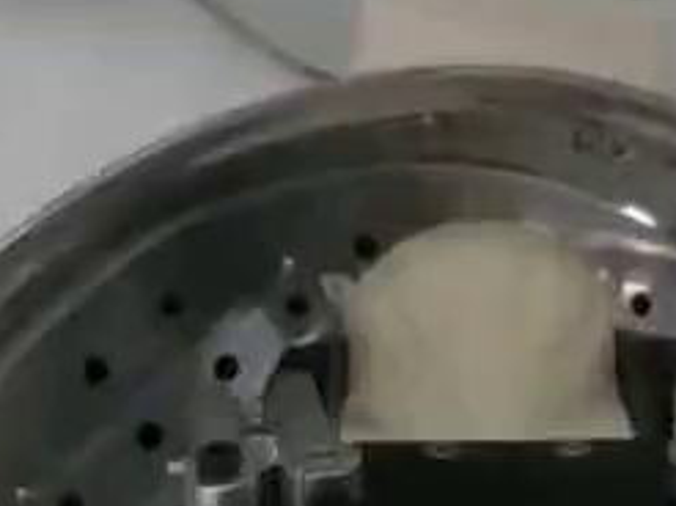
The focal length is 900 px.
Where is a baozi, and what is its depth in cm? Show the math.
Pixel: (479, 339)
Endpoints: (347, 331), (614, 331)
Size in the image = 614 - 347 = 267 px
Physical size ≈ 5.9 cm
Depth = focal length × physical size / size in the image = 900 × 5.9 / 267 = 19.9 cm
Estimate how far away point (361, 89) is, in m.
0.190
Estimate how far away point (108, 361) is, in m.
0.228
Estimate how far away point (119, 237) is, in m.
0.220
